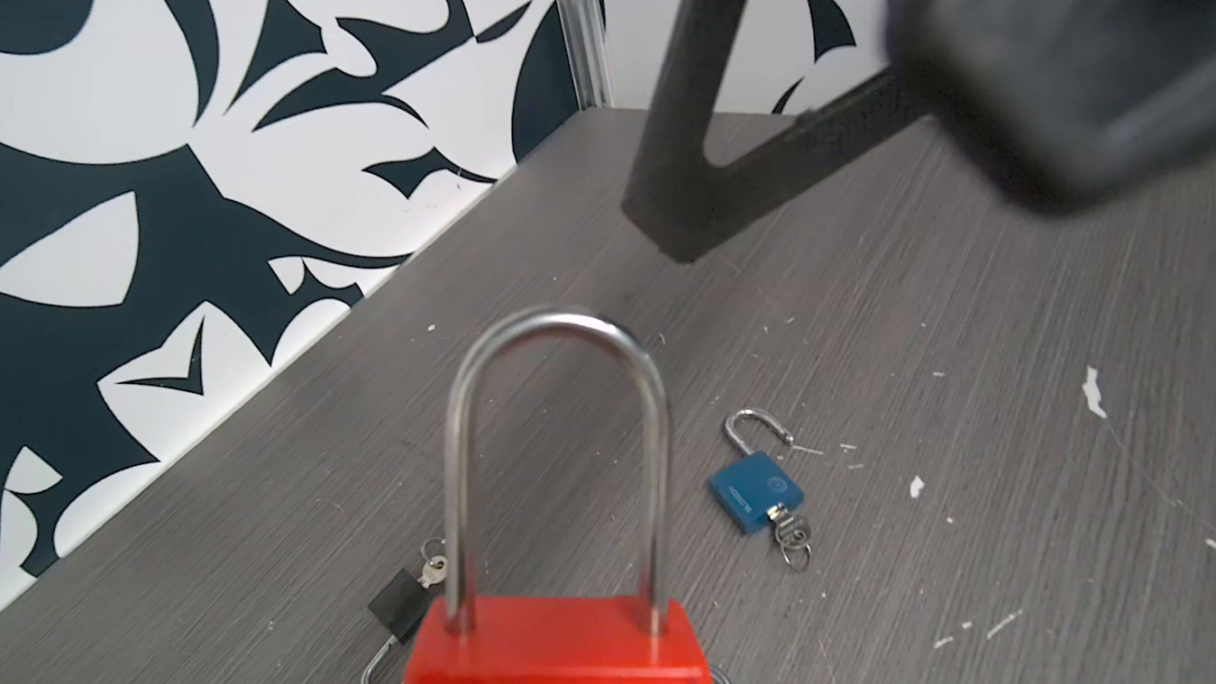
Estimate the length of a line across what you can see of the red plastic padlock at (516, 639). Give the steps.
Actual size ~ 3.8 cm
Edge pixels: (418, 639), (697, 639)
Size in the image = 697 - 418 = 279 px
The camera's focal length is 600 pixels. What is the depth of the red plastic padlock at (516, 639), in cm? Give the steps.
Distance from the camera = focal length * actual size / size in the image = 600 * 3.8 / 279 = 8.2 cm
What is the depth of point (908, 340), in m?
0.390
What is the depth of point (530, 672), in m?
0.076
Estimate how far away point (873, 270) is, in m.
0.440
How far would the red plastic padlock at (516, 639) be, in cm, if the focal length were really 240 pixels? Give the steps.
Distance from the camera = focal length * actual size / size in the image = 240 * 3.8 / 279 = 3.3 cm
